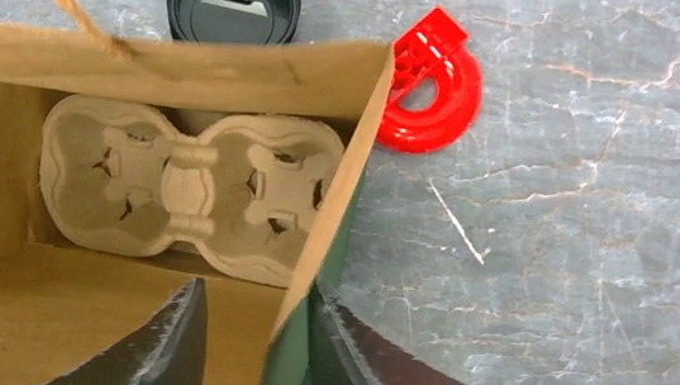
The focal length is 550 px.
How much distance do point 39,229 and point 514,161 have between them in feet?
1.051

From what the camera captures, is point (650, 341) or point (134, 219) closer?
point (134, 219)

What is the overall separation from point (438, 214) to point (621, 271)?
4.80 inches

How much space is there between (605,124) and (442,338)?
0.614ft

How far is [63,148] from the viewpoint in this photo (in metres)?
0.289

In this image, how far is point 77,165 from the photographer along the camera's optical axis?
292 millimetres

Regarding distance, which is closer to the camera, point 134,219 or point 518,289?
point 134,219

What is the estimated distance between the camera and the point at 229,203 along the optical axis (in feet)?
0.932

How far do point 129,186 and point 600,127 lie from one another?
320 mm

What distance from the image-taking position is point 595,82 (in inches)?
16.47

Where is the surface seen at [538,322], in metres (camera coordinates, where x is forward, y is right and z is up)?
(0.379, 0.130, -0.087)

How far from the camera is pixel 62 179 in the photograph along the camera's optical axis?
0.294 meters

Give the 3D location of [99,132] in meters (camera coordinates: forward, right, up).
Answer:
(0.287, -0.132, 0.033)

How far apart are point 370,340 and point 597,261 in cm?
33.1

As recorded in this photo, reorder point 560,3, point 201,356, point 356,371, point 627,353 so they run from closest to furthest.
point 356,371 < point 201,356 < point 627,353 < point 560,3

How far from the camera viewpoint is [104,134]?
0.288 meters

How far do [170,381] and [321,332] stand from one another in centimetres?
3.7

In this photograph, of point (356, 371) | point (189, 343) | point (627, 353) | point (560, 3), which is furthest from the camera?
point (560, 3)

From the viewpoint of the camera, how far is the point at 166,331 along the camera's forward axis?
99mm

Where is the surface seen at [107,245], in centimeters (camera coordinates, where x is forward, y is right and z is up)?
(30.4, -13.7, -3.0)

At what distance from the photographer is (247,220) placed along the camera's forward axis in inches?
11.22

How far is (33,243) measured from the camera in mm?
310

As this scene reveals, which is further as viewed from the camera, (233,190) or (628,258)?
(628,258)
